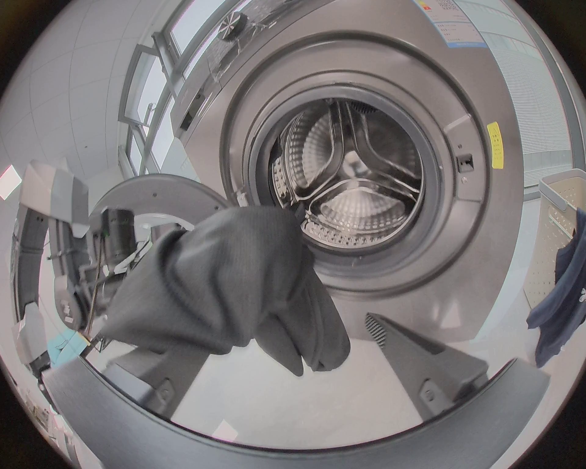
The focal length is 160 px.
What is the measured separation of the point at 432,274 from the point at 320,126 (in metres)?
0.492

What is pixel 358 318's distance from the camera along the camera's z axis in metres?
0.354

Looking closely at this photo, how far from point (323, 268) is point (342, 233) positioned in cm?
28.3

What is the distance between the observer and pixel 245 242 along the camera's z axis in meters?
0.086

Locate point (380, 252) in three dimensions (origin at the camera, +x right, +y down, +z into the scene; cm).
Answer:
(16.6, 3.5, 27.8)

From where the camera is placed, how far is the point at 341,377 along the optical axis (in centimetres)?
34.5

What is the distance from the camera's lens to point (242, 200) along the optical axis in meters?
0.332

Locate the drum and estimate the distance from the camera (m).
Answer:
(354, 176), 0.461 m

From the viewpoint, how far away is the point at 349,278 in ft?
0.991

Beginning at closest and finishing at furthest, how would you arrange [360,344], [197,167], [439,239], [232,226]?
[232,226] → [439,239] → [197,167] → [360,344]

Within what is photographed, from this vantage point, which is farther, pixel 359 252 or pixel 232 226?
pixel 359 252

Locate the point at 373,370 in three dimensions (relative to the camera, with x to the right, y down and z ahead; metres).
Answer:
(0.220, 0.377, 0.322)

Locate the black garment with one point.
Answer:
(232, 286)

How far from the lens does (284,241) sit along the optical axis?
0.320 feet

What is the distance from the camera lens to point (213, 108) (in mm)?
226

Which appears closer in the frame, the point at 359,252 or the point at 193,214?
the point at 193,214

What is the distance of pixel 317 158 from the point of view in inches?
19.67

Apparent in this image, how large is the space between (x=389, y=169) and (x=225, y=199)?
453 millimetres
